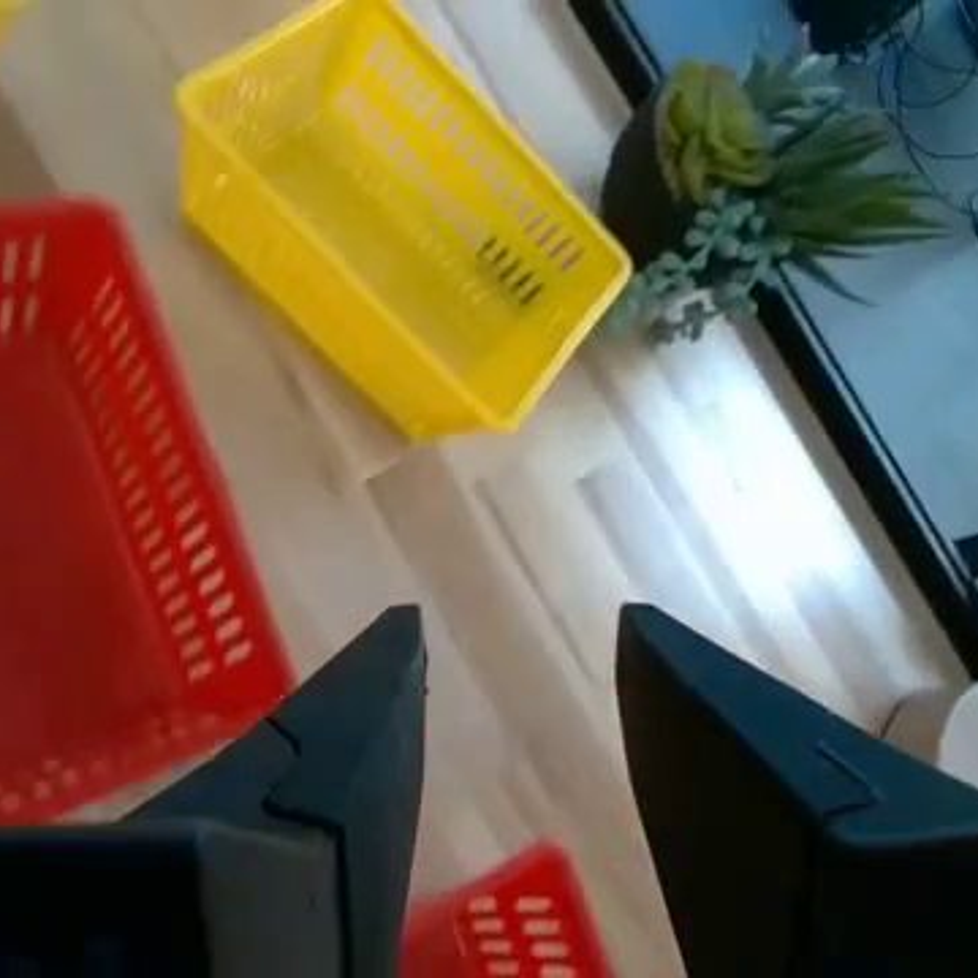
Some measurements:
Is the horizontal gap from the potted plant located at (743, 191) to the right edge bigger than half the image width? Format: JSON
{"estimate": "no"}
To drop the potted plant out of the shot soonest, which way should the camera pan, left or right? Format: JSON
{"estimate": "left"}
